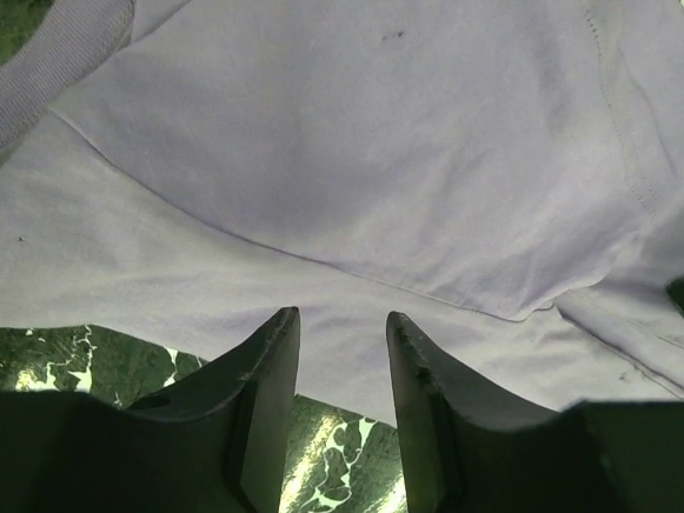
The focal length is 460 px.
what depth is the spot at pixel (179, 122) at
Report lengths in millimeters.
I'd estimate 152 mm.
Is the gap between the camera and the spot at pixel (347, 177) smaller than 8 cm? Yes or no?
no
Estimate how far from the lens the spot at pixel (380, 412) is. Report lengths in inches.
The depth is 9.7 in.
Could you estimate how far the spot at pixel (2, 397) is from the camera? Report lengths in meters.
It's roughly 0.035 m from the lens.
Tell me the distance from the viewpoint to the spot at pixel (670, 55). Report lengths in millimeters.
Looks like 198 mm.
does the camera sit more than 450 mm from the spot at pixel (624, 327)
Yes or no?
no
